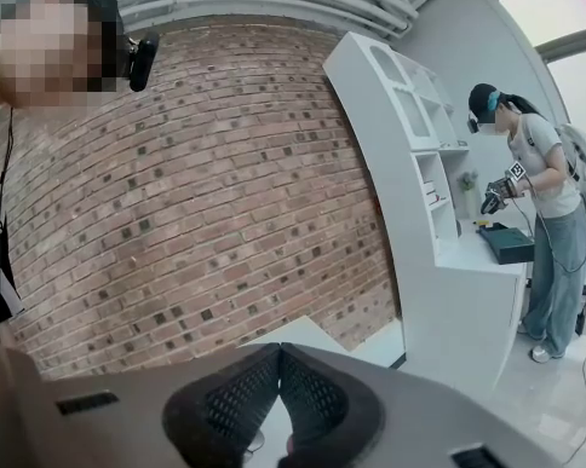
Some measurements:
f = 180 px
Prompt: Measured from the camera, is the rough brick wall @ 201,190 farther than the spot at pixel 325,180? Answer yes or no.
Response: no

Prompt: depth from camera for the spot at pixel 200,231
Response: It's roughly 0.648 metres from the lens.

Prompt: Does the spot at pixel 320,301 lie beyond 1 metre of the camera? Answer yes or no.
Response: no

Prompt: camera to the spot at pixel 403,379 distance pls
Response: Depth: 0.057 metres.

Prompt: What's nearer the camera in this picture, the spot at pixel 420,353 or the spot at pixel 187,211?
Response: The spot at pixel 187,211 is the nearer one.

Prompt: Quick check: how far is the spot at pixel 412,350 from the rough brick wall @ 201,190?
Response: roughly 1.455 metres

